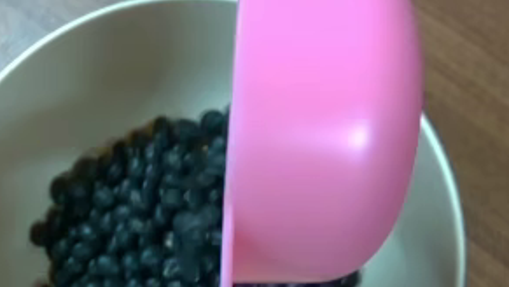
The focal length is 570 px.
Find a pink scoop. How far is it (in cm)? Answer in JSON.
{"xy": [327, 70], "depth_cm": 9.9}
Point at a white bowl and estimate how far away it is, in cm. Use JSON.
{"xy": [133, 63], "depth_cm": 22.2}
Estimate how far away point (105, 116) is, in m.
0.23
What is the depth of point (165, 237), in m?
0.22
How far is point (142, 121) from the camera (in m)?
0.24
